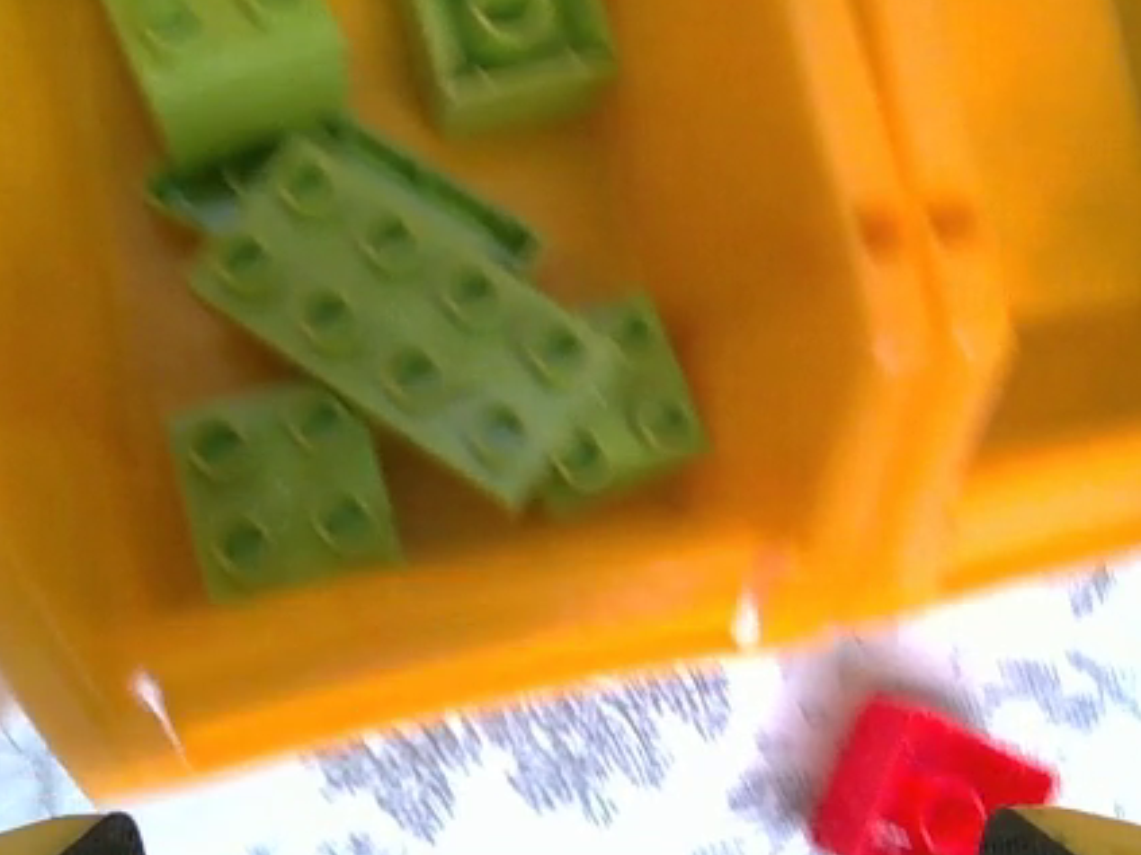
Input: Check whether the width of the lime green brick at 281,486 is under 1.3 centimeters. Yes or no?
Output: No.
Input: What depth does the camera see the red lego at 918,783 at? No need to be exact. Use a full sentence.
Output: Looking through the camera, the red lego at 918,783 is about 19 centimeters away.
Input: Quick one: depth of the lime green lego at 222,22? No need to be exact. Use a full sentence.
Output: The distance from the camera to the lime green lego at 222,22 is 16 centimeters.
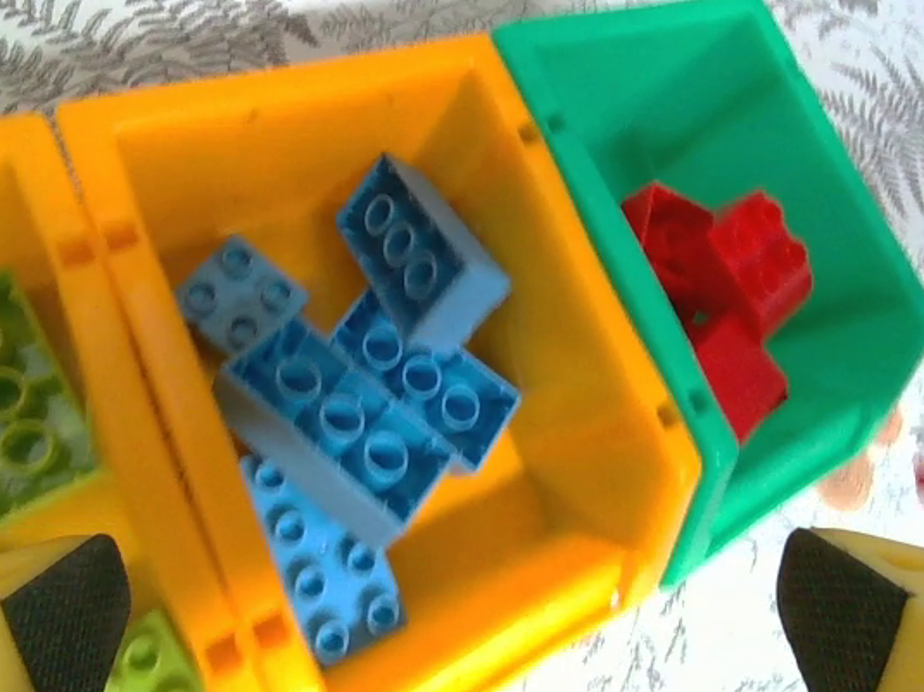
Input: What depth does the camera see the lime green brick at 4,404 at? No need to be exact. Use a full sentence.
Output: Looking through the camera, the lime green brick at 4,404 is about 18 centimeters away.
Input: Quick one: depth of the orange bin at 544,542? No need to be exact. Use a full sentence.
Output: The distance from the camera to the orange bin at 544,542 is 23 centimeters.
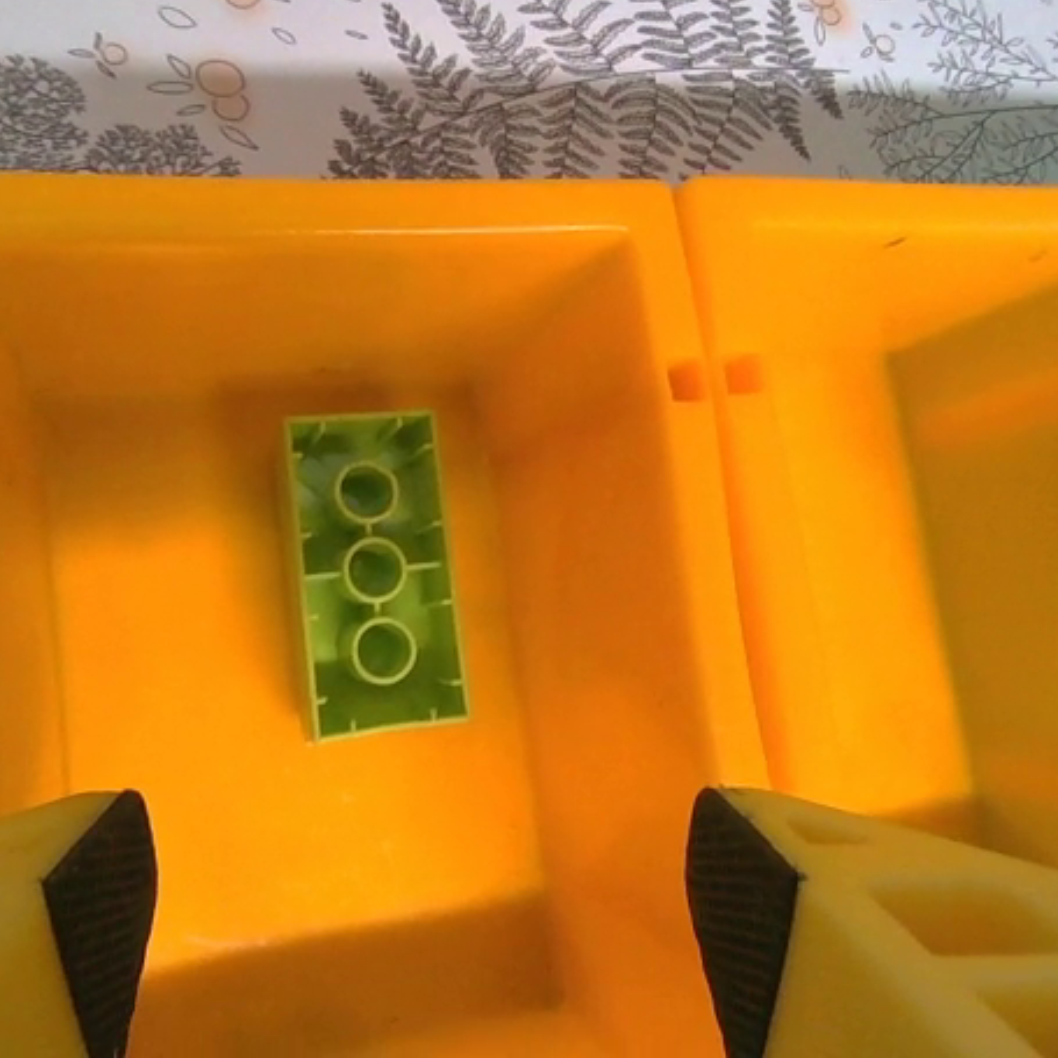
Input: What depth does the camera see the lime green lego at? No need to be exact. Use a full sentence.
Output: Looking through the camera, the lime green lego is about 18 centimeters away.
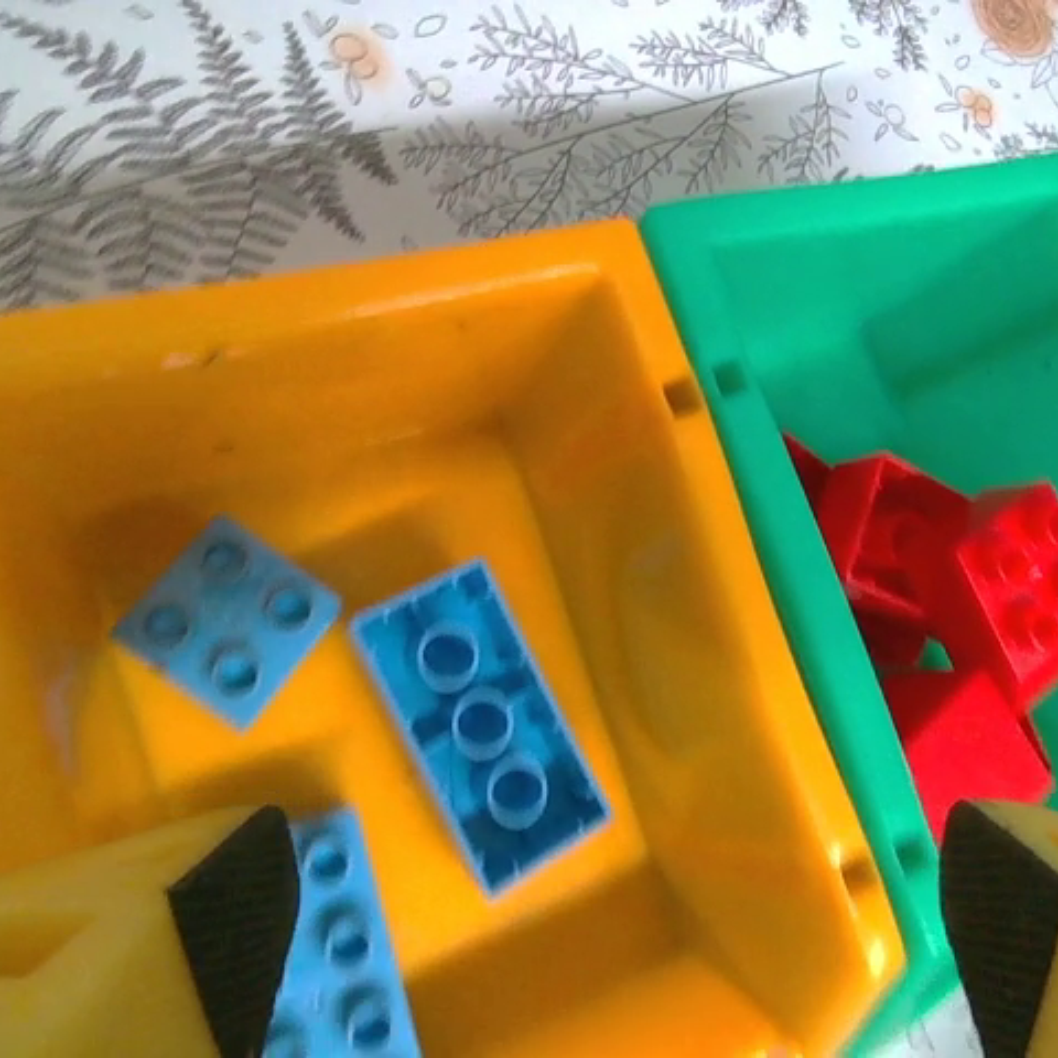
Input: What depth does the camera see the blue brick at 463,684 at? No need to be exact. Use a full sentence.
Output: Looking through the camera, the blue brick at 463,684 is about 18 centimeters away.
